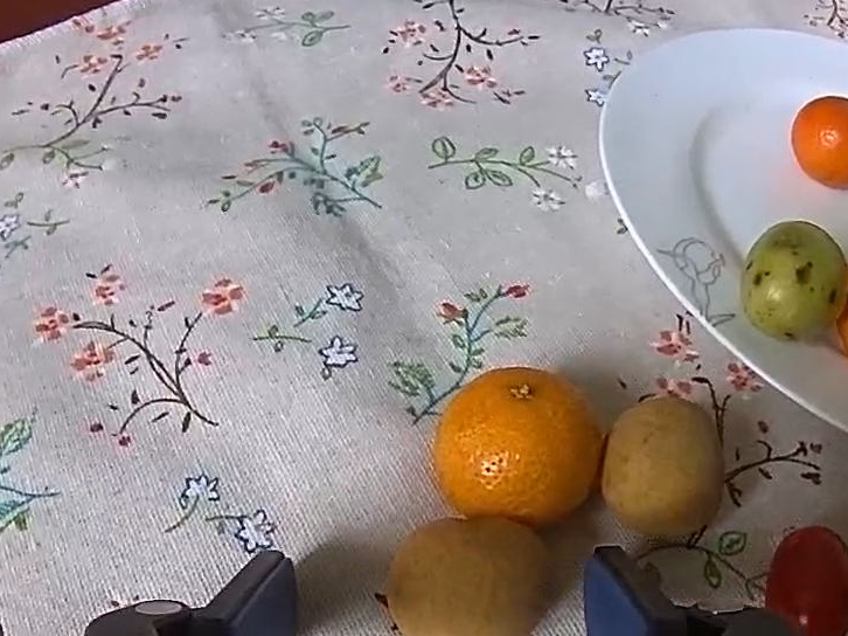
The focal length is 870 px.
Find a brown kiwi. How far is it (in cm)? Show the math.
Pixel: (468, 587)
Edges: (391, 562), (544, 613)
Apparent size = sqrt((544 - 391)^2 + (613 - 562)^2) = 161 px
Physical size ≈ 3.0 cm
Distance from the camera = focal length * physical size / apparent size = 870 * 3.0 / 161 = 16.2 cm
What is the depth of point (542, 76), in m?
0.291
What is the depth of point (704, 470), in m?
0.170
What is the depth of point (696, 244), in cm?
22.5
